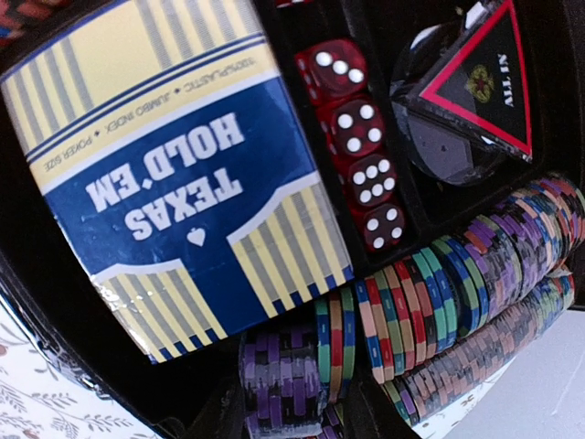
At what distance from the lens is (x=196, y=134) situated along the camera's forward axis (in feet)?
0.212

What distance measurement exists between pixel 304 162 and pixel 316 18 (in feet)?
0.152

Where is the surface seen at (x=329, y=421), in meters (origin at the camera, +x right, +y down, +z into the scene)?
(0.013, 0.071, 0.093)

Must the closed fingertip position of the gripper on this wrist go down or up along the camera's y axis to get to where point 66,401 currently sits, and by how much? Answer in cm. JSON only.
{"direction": "down", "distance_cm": 4.0}

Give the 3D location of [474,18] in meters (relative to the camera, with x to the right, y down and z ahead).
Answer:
(0.058, -0.064, 0.075)

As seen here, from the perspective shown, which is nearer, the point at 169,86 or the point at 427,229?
the point at 169,86

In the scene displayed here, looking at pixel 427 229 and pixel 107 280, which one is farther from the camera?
pixel 427 229

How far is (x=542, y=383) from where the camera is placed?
0.203 metres

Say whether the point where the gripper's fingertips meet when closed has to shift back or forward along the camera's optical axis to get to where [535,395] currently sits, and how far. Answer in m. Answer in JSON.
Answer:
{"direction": "forward", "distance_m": 0.109}

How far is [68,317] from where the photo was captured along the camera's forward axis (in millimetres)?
63

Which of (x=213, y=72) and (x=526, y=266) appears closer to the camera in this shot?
(x=213, y=72)

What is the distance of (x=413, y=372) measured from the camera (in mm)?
103

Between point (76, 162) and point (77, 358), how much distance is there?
5.1cm

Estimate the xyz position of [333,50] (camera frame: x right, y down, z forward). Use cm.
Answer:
(1.0, -4.3, 7.1)

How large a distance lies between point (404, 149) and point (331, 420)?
3.70 inches

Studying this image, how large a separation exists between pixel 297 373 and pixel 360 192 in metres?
0.054

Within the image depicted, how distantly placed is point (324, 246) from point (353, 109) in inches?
1.45

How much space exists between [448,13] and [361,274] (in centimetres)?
10.0

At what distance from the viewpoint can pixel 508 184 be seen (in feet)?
0.325

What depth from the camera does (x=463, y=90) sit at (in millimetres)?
79

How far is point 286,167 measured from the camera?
0.072m

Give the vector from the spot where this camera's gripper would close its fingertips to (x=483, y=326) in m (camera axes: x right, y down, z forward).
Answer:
(0.077, -0.007, 0.014)

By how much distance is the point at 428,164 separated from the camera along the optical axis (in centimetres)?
9.6

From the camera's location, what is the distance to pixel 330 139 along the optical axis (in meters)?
0.082

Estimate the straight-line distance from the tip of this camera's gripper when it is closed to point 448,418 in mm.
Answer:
206
